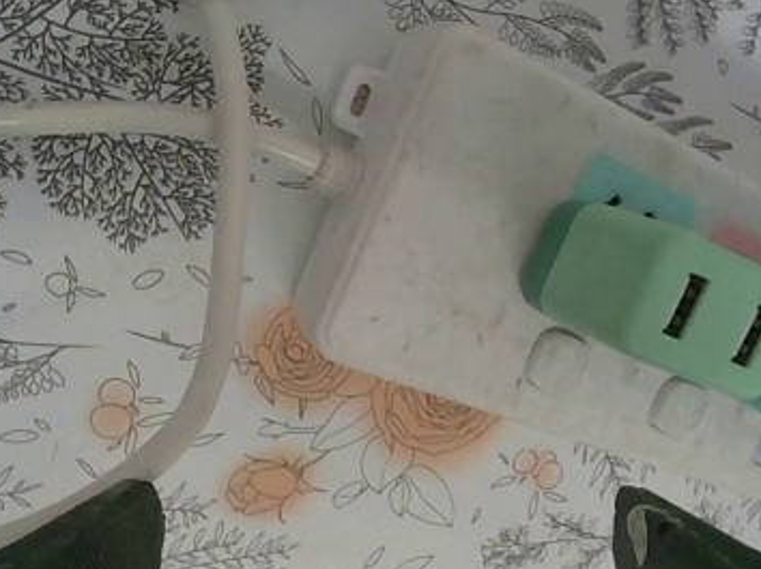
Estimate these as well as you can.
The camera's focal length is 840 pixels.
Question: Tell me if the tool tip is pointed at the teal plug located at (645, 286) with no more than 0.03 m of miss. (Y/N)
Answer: N.

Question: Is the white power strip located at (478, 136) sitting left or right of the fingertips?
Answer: Right.

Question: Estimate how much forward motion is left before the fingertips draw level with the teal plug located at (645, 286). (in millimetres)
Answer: 35 mm.

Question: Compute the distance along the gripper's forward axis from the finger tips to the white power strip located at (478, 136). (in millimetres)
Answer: 78 mm.

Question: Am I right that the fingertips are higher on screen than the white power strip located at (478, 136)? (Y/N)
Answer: N.

